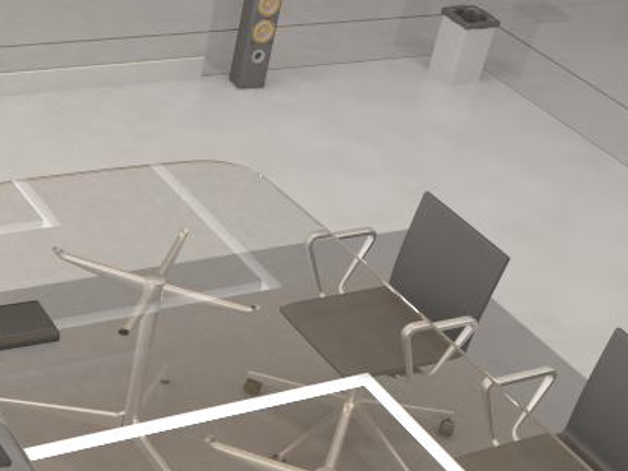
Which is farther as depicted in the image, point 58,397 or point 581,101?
point 581,101

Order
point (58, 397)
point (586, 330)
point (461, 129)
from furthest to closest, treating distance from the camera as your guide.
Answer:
point (461, 129) > point (586, 330) > point (58, 397)

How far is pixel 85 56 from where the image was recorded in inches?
256

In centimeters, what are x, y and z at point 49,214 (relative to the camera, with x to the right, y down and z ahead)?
(-80, -7, 407)

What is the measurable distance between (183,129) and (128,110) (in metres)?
0.29

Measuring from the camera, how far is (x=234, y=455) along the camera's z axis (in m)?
3.28

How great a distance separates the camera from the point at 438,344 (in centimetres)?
391

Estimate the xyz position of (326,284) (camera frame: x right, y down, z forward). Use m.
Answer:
(0.03, 0.15, 4.06)

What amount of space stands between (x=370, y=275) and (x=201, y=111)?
2659mm

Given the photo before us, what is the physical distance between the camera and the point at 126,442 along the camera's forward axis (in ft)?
10.6

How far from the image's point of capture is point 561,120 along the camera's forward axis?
7366 millimetres

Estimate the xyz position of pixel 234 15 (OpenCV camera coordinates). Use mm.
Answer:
(-404, -1099, 6893)

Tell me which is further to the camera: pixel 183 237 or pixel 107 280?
pixel 183 237

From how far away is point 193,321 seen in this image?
147 inches

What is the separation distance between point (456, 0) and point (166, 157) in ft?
7.65

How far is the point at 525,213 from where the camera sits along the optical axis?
6.37 metres

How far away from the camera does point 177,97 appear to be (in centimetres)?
669

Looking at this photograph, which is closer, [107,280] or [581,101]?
[107,280]

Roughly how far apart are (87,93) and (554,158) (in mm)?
2335

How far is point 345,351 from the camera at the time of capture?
3.77 m

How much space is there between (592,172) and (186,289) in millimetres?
3508

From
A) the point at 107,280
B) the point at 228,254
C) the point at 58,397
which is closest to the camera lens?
the point at 58,397

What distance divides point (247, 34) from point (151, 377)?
359 cm
